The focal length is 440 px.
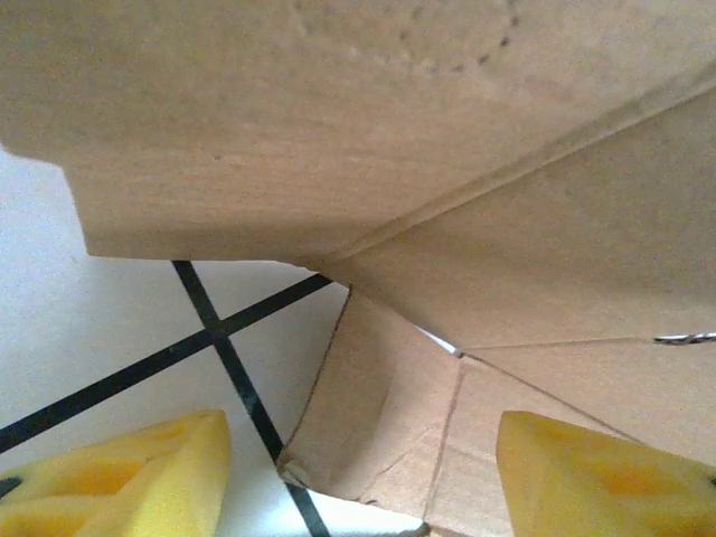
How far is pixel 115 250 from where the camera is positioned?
3.62 inches

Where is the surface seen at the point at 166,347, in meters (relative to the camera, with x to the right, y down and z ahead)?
(-0.041, 0.017, 0.096)

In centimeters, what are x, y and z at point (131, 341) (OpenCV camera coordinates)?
(-4.7, 1.5, 9.3)

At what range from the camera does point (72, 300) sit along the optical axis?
0.293 ft

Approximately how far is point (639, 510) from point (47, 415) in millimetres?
100

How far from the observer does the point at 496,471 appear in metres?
0.131

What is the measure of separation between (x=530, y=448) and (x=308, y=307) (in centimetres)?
6.1

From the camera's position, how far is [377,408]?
11.8cm

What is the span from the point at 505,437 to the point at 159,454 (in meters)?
0.065

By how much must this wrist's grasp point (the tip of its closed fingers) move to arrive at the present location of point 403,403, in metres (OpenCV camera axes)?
(0.012, 0.002, 0.028)

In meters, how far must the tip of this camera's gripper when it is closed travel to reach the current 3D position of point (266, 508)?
0.029

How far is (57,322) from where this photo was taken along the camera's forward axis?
0.087 m

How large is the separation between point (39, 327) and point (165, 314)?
0.023 meters

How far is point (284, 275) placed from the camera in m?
0.113

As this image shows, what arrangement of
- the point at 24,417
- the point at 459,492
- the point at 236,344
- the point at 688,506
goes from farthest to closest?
the point at 459,492, the point at 236,344, the point at 24,417, the point at 688,506

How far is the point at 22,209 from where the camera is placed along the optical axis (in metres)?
0.088

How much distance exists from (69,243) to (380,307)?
0.075 m

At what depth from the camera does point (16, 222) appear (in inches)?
3.44

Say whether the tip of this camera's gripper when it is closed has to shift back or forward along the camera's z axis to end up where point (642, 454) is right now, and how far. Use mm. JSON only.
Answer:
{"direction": "back", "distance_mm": 23}

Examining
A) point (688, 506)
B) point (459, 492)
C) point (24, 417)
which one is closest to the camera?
point (688, 506)

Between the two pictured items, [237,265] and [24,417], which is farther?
[237,265]

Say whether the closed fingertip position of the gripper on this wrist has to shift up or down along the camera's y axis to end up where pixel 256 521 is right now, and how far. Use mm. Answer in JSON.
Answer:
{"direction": "down", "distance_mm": 22}

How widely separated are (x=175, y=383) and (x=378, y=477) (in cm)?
5.7

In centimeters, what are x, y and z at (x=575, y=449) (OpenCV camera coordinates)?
(3.6, 2.9, 7.2)

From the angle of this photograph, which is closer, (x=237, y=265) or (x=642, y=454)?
(x=642, y=454)

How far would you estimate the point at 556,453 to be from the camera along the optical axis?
71 millimetres
